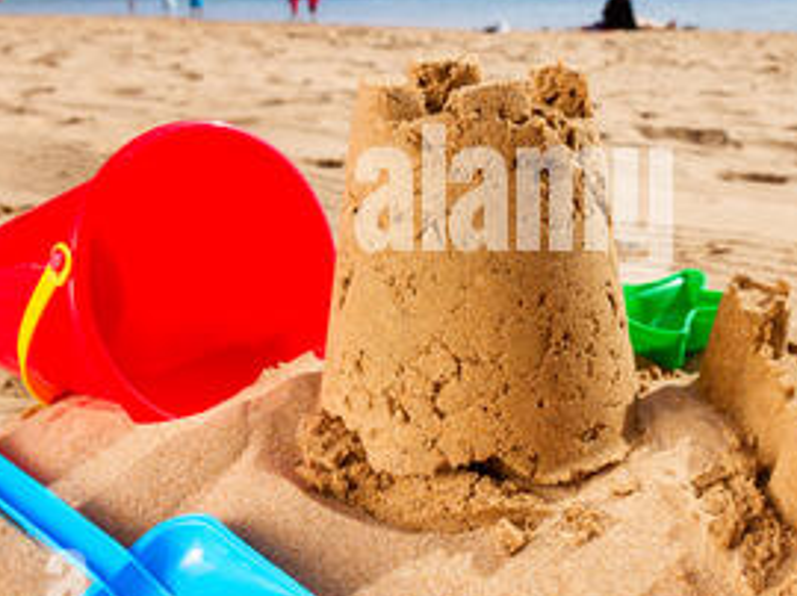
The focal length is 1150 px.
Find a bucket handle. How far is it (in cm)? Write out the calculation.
Location: (36, 314)
Endpoints: (25, 387), (57, 243)
Apparent size = √((57 − 25)² + (387 − 243)²) = 148 px
Actual size ≈ 7.5 cm
Distance = focal length × actual size ÷ apparent size = 1150 × 7.5 ÷ 148 = 58.3 cm
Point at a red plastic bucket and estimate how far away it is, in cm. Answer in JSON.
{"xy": [160, 275], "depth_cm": 66.2}
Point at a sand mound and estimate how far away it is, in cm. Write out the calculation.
Location: (479, 281)
Endpoints: (461, 63), (491, 470)
Apparent size = √((491 − 461)² + (470 − 63)²) = 408 px
Actual size ≈ 18.8 cm
Distance = focal length × actual size ÷ apparent size = 1150 × 18.8 ÷ 408 = 53.0 cm
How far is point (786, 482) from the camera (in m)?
0.521
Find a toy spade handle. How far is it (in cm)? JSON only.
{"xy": [45, 514], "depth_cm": 55.0}
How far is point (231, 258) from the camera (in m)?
0.687
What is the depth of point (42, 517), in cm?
54.9
